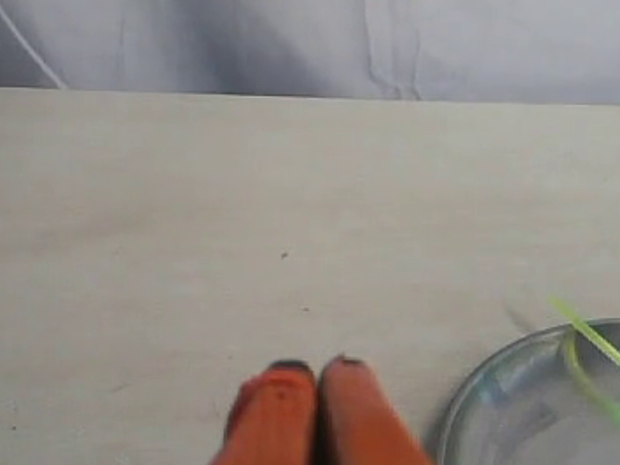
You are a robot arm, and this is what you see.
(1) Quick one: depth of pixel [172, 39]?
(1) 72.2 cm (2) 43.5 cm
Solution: 1
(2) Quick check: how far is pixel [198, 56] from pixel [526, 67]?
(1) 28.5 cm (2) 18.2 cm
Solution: 1
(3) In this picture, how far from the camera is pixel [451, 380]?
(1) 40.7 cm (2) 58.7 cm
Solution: 1
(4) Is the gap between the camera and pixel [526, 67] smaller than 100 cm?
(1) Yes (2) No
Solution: 1
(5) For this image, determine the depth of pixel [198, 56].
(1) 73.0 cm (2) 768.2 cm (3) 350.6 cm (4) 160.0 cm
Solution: 1
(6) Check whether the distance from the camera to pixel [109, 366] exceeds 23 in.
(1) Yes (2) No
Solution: 2
